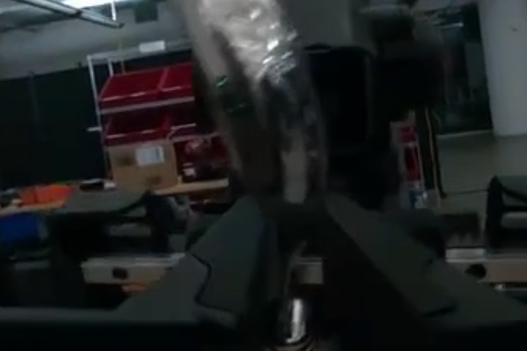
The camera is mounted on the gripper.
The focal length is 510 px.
<question>need to line the fingers up with the silver-bowled spoon at (238,50), which way, left or right?</question>
<answer>Left for the silver-bowled spoon at (238,50).</answer>
<question>To have my jaws aim straight at the silver-bowled spoon at (238,50), which way in my camera view: up or down?</question>
<answer>Up, in the image.</answer>
